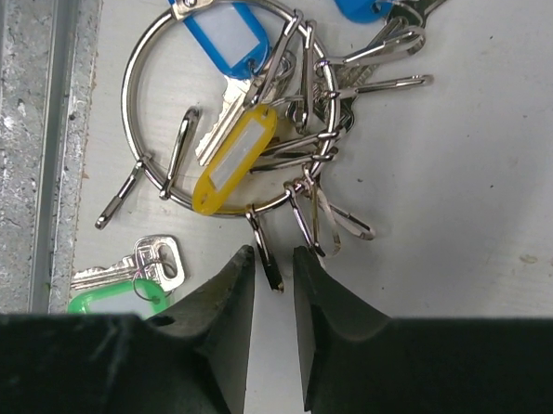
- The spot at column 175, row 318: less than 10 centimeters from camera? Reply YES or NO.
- YES
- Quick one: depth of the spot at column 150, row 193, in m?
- It's roughly 0.151 meters from the lens.
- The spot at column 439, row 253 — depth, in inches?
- 5.8 inches or so.
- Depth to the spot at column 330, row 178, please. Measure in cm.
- It's 14.5 centimeters away.
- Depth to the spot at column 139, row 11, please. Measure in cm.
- Close to 13.8 centimeters.
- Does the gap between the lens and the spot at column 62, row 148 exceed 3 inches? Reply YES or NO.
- YES
